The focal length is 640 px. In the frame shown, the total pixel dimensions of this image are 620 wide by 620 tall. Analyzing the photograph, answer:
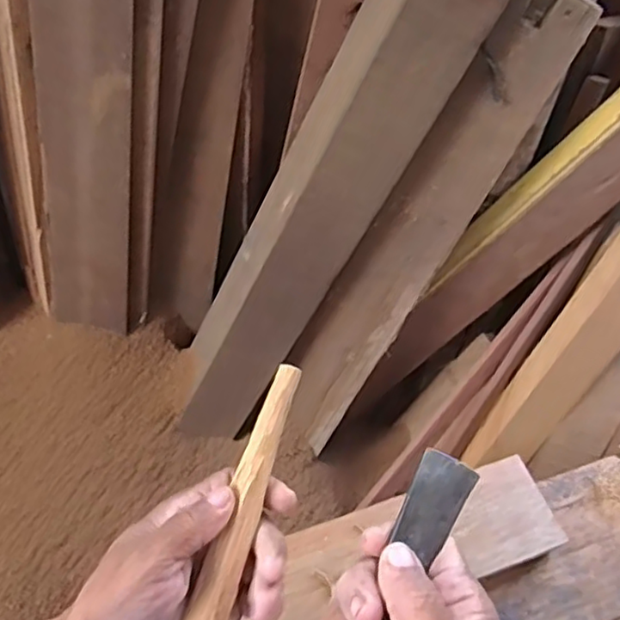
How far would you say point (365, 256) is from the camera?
0.939 meters

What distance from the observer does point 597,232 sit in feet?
3.308

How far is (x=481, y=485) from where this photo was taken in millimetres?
768

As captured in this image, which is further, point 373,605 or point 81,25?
point 81,25

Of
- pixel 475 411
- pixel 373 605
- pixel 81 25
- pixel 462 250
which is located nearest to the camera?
pixel 373 605

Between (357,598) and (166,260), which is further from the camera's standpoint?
(166,260)

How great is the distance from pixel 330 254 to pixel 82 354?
15.77 inches

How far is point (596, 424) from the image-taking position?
44.76 inches

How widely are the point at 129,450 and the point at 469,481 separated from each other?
78.1cm

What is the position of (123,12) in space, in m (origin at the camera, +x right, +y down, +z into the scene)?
(-0.199, -0.315, 0.723)

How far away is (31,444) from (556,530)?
0.749 metres

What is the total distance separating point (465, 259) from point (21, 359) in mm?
687

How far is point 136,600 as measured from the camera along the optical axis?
32.6cm

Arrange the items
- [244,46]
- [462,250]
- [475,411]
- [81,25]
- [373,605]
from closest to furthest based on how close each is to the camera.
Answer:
[373,605]
[81,25]
[244,46]
[462,250]
[475,411]

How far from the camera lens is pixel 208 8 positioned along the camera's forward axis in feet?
2.478

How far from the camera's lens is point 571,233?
0.987m

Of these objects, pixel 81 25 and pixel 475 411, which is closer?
pixel 81 25

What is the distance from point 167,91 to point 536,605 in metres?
0.760

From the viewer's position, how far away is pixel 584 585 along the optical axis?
760mm

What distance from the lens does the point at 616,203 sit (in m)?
0.965

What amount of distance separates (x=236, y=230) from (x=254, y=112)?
16.3cm

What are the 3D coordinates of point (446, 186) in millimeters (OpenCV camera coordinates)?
(181, -161, 869)

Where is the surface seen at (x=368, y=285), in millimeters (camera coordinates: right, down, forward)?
(87, -35, 965)
